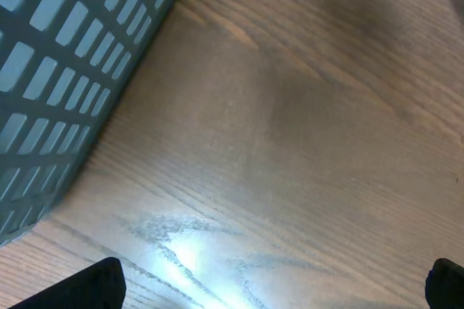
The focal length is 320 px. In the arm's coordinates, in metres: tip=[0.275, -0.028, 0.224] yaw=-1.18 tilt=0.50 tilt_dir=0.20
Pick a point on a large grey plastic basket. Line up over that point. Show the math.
Large grey plastic basket: at (53, 40)
Going straight down, the gripper lands at: (250, 203)
Gap right in the image ≈ -0.115 m
Gap up in the image ≈ 0.105 m
Image right, in the arm's axes = (cos(yaw), sin(yaw)) = (cos(-1.18), sin(-1.18)) = (0.381, -0.925)
Image up, in the arm's axes = (-sin(yaw), cos(yaw)) = (0.925, 0.381)
Move = gap right · image right + gap up · image up = -0.115 · (0.381, -0.925) + 0.105 · (0.925, 0.381) = (0.053, 0.146) m
Target = tip + move = (0.275, -0.028) + (0.053, 0.146) = (0.328, 0.118) m
Length of the move = √(0.053² + 0.146²) = 0.155 m
Already lined up (within 0.02 m)? 0.155 ≥ 0.02, so no
